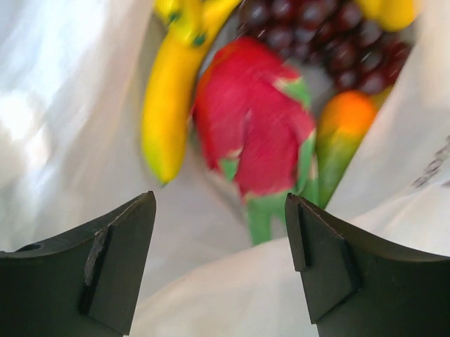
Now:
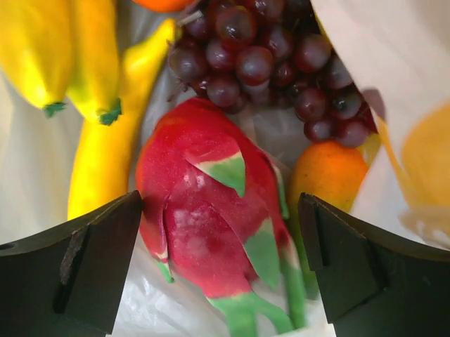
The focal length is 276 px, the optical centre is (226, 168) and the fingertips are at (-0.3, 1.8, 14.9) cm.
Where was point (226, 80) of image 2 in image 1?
[283, 28]
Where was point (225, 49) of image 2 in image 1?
[290, 0]
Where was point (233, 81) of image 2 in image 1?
[289, 30]
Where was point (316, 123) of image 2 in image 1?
[344, 73]
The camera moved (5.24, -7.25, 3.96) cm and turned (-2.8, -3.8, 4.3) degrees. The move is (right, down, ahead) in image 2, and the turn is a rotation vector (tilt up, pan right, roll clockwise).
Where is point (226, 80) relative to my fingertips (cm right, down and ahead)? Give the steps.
Same point in image 1: (283, 28)
Lens distortion: small
Without the rotation = (283, 28) rotated by (2.8, 3.8, -4.3) degrees = (292, 4)
Disparity in y = 4 - 80 = -76 px
Pixels from centre = 4 - 168 = -164 px
Depth = (focal length * move down - pixels from centre * move ahead) / disparity = (276 * (-7.25) - (-164) * 3.96) / (-76) = (-2001 - (-649.44)) / (-76) = -1351.56 / (-76) = 17.8 cm
Right of the camera = (x - centre x) * depth / focal length = (226 - 226) * 17.8 / 276 = 0.0 cm
Down from the camera = (y - centre y) * depth / focal length = (80 - 168) * 17.8 / 276 = -5.7 cm
From the fingertips = (right, down, depth) - fingertips = (0.0, -5.7, 17.8) - (-0.3, 1.8, 14.9) = (0.3, -7.5, 2.9) cm
Between the fingers? no
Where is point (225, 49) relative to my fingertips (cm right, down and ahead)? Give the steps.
Same point in image 1: (290, 0)
Lens distortion: small
Without the rotation = (290, 0) rotated by (2.8, 3.8, -4.3) degrees = (298, -27)
Disparity in y = -27 - 49 = -76 px
Pixels from centre = -27 - 168 = -195 px
Depth = (focal length * move down - pixels from centre * move ahead) / disparity = (276 * (-7.25) - (-195) * 3.96) / (-76) = (-2001 - (-772.2)) / (-76) = -1228.8 / (-76) = 16.2 cm
Right of the camera = (x - centre x) * depth / focal length = (225 - 226) * 16.2 / 276 = -0.1 cm
Down from the camera = (y - centre y) * depth / focal length = (49 - 168) * 16.2 / 276 = -7.0 cm
From the fingertips = (right, down, depth) - fingertips = (-0.1, -7.0, 16.2) - (-0.3, 1.8, 14.9) = (0.2, -8.8, 1.3) cm
Between the fingers? no
